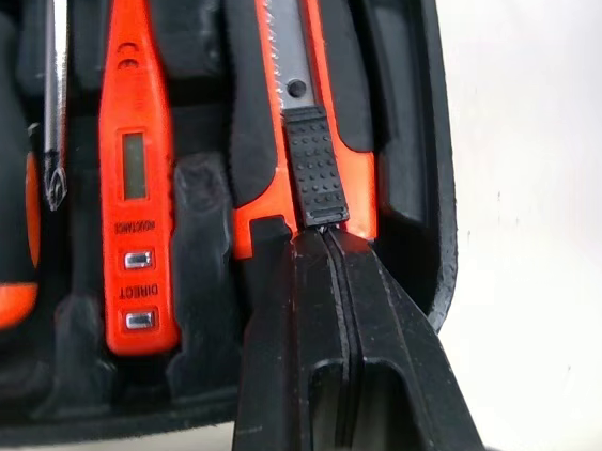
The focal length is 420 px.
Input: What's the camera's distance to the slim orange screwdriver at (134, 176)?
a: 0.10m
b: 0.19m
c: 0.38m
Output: a: 0.10m
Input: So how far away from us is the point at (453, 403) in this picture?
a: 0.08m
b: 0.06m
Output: b: 0.06m
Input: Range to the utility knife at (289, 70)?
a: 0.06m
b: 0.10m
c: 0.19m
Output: b: 0.10m
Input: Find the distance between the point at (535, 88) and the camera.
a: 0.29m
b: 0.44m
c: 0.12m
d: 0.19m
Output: c: 0.12m
